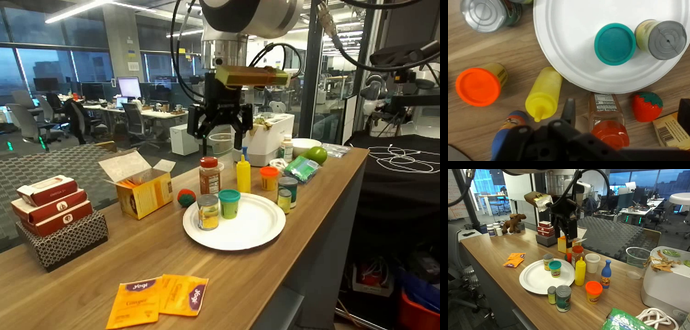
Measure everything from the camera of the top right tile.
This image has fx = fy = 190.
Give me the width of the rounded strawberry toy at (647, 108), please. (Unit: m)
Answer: Just about 0.045 metres.
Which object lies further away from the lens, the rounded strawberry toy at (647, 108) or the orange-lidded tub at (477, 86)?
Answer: the rounded strawberry toy
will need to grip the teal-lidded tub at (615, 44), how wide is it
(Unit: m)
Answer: Best guess: 0.050 metres.
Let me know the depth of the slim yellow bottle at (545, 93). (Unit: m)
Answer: The camera is 0.211 metres from the slim yellow bottle at (545, 93).
